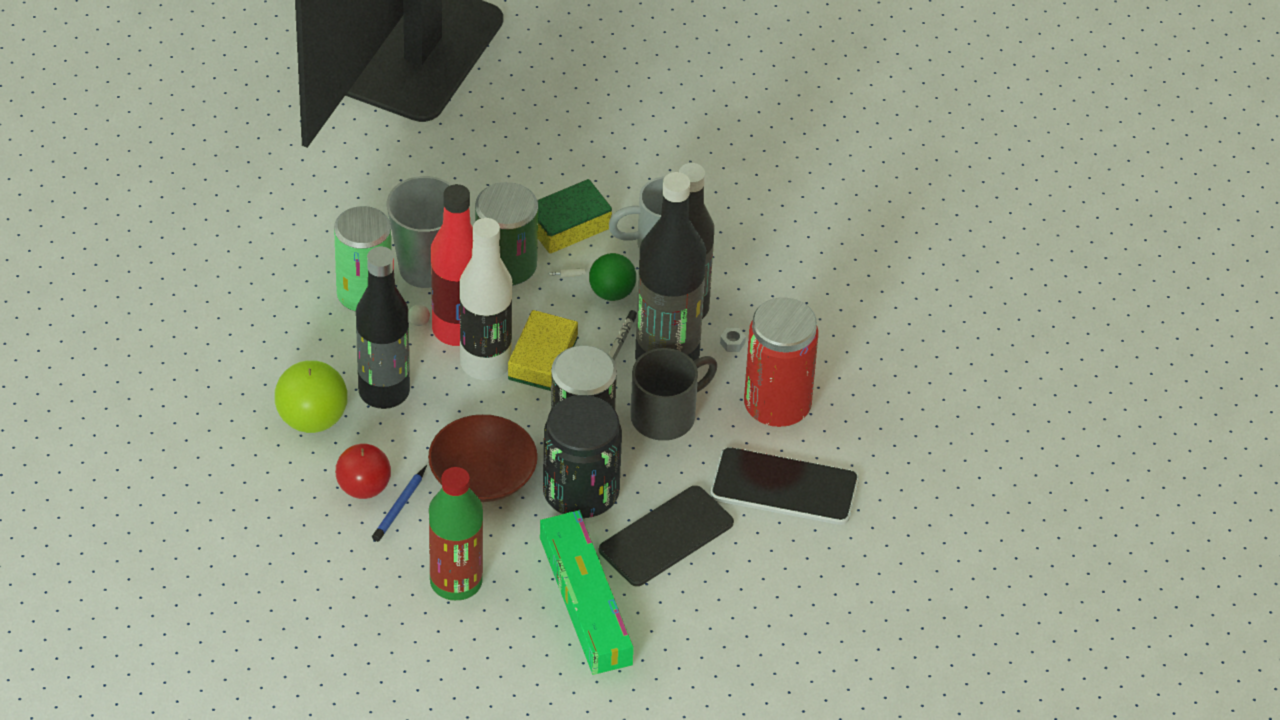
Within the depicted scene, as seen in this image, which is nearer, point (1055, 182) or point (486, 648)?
point (486, 648)

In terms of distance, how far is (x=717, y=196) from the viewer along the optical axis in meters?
5.04

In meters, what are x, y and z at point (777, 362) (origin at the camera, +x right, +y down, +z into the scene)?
(0.156, 0.003, 4.711)

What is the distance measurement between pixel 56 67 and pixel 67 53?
2.7cm

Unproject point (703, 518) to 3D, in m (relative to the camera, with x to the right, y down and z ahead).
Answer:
(0.072, 0.179, 4.705)

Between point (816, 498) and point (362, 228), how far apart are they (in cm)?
61.5

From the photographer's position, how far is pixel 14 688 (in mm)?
4534

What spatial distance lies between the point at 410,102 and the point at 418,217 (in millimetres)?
236

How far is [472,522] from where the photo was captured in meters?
4.54

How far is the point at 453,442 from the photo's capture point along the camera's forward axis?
4.75m

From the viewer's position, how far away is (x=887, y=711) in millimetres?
4549

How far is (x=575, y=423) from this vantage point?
4638 millimetres

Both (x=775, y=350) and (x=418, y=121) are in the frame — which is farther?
(x=418, y=121)

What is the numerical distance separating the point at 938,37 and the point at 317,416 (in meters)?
1.01

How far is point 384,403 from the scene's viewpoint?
4798mm

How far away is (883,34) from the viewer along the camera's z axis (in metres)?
5.22
